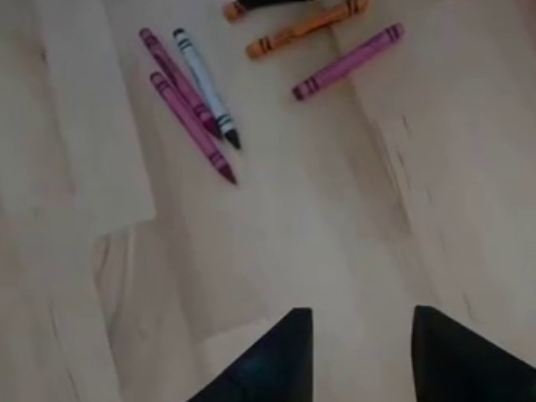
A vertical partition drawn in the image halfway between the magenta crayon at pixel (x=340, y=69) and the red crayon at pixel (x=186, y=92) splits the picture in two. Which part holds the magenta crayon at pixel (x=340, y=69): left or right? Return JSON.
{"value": "right"}

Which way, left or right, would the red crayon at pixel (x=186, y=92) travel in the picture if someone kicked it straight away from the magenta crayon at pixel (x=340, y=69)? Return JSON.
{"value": "left"}

